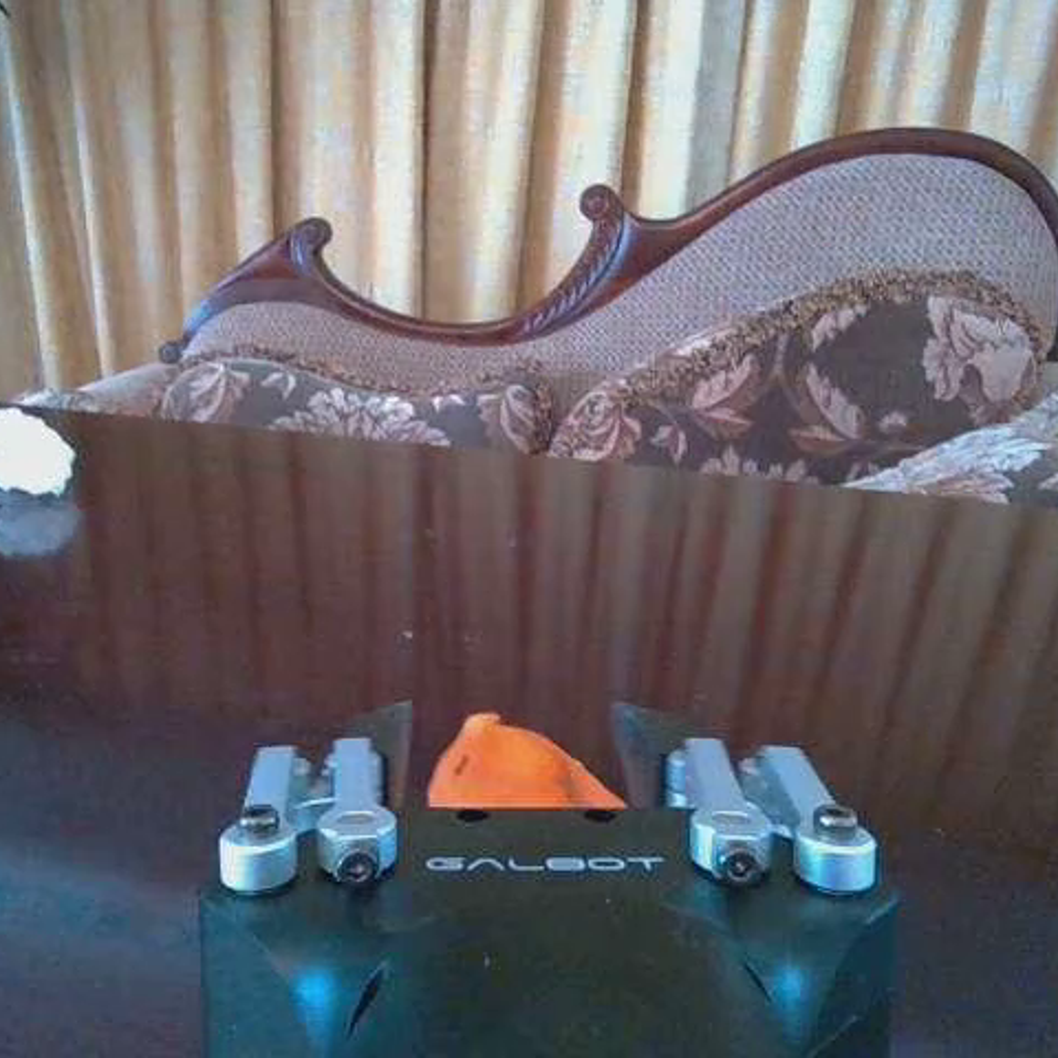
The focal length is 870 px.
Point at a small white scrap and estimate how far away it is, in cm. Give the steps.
Location: (5, 446)
Opposite edges: (4, 489), (21, 411)
Size in pixels = √((21 - 4)² + (489 - 411)²) = 80 px
Physical size ≈ 3.9 cm
Depth = focal length × physical size / size in pixels = 870 × 3.9 / 80 = 42.4 cm
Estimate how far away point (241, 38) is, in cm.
209.1
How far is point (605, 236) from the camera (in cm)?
158.8
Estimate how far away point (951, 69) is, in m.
1.829
